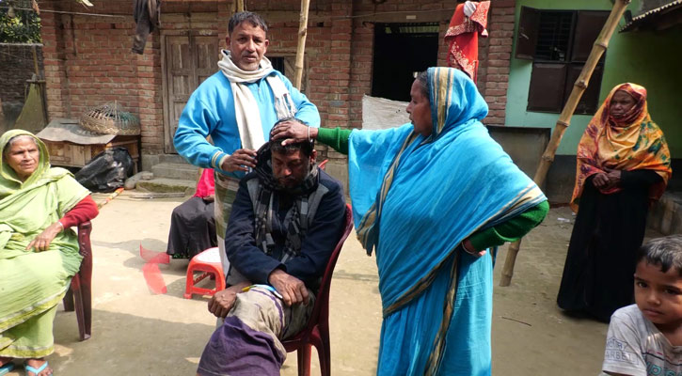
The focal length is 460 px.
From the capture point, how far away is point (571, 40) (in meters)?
6.53

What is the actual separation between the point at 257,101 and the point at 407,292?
1.25 m

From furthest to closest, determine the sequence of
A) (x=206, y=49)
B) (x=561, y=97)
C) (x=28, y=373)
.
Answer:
(x=206, y=49) → (x=561, y=97) → (x=28, y=373)

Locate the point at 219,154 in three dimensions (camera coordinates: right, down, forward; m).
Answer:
(-0.58, -0.16, 2.19)

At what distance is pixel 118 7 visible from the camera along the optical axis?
7.89 meters

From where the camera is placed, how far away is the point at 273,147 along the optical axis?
2.04 meters

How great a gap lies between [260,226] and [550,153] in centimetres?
233

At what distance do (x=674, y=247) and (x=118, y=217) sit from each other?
6.20 m

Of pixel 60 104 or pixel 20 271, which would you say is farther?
pixel 60 104

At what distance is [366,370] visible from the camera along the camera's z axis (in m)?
2.77

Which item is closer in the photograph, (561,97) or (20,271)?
(20,271)

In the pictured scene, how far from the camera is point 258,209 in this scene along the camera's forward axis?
220cm

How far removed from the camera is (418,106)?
72.6 inches

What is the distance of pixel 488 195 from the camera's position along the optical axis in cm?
165

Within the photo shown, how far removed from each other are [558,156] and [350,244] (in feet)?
12.3

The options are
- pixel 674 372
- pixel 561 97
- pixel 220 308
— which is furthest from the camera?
pixel 561 97

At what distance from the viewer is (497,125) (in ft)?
22.4

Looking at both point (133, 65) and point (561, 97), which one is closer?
point (561, 97)

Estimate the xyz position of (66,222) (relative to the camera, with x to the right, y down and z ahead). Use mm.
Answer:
(-1739, 217, 2887)

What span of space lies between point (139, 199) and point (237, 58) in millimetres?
5528

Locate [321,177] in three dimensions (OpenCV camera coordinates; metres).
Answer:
(-0.10, -0.05, 2.23)

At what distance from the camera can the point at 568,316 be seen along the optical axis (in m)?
3.63

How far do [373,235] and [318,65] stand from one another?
5815 millimetres
